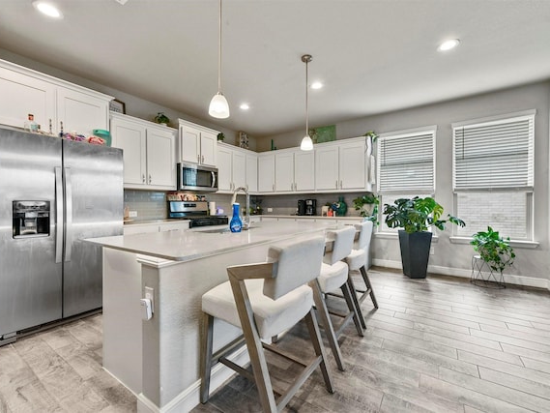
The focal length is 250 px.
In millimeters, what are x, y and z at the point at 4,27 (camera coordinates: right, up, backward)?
(-2465, 1630, -2317)

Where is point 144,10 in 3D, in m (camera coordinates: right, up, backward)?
(-1.08, 1.63, -2.09)

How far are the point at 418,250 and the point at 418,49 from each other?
8.83ft

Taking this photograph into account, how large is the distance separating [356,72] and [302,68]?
0.68 meters

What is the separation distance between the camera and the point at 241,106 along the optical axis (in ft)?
13.7

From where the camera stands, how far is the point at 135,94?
3.73 metres

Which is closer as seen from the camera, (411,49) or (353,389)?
(353,389)

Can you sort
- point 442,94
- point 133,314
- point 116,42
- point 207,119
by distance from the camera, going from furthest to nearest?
point 207,119 → point 442,94 → point 116,42 → point 133,314

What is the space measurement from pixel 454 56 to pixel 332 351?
10.7 feet

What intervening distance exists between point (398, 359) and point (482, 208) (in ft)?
10.6

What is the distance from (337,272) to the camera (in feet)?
6.20

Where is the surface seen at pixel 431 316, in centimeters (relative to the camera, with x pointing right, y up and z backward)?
(160, -113, -252)

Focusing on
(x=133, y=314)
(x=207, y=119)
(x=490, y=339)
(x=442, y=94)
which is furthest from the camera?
(x=207, y=119)

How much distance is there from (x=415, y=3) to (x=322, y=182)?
10.2 feet

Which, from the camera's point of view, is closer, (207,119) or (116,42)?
(116,42)

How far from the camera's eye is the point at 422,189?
166 inches

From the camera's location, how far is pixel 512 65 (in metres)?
2.89

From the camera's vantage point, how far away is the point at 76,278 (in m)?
2.52

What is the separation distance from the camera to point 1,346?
2.07 meters

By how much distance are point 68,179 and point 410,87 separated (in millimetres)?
4259

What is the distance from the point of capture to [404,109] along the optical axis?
4315 millimetres

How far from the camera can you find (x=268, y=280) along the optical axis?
1.10 m

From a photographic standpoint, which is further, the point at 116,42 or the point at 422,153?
the point at 422,153
